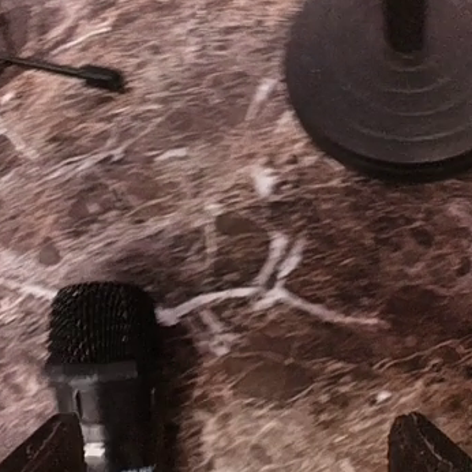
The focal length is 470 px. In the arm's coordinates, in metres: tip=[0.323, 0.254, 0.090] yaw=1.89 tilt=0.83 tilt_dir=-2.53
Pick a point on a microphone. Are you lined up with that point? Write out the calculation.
Microphone: pixel (102, 344)
Spot straight below the gripper: (299, 408)
Offset right in the image ~ -0.062 m
Offset up in the image ~ 0.024 m
Image right, in the arm's axes = (cos(yaw), sin(yaw)) = (cos(1.89), sin(1.89)) = (-0.314, 0.949)
Image up, in the arm's axes = (-sin(yaw), cos(yaw)) = (-0.949, -0.314)
Move = offset right * image right + offset up * image up = -0.062 * (-0.314, 0.949) + 0.024 * (-0.949, -0.314) = (-0.003, -0.066) m
New position = tip + move = (0.323, 0.254) + (-0.003, -0.066) = (0.320, 0.188) m
Length of the move = sqrt((-0.003)**2 + (-0.066)**2) = 0.066 m
Lined up (within 0.02 m)? 0.066 >= 0.02, so no
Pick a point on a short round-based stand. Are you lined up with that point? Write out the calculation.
Short round-based stand: pixel (405, 55)
Spot straight below the gripper: (299, 408)
Offset right in the image ~ 0.054 m
Offset up in the image ~ 0.134 m
Image right, in the arm's axes = (cos(yaw), sin(yaw)) = (cos(1.89), sin(1.89)) = (-0.314, 0.949)
Image up, in the arm's axes = (-sin(yaw), cos(yaw)) = (-0.949, -0.314)
Move = offset right * image right + offset up * image up = 0.054 * (-0.314, 0.949) + 0.134 * (-0.949, -0.314) = (-0.144, 0.009) m
New position = tip + move = (0.323, 0.254) + (-0.144, 0.009) = (0.179, 0.263) m
Length of the move = sqrt((-0.144)**2 + 0.009**2) = 0.144 m
Lined up (within 0.02 m)? 0.144 >= 0.02, so no
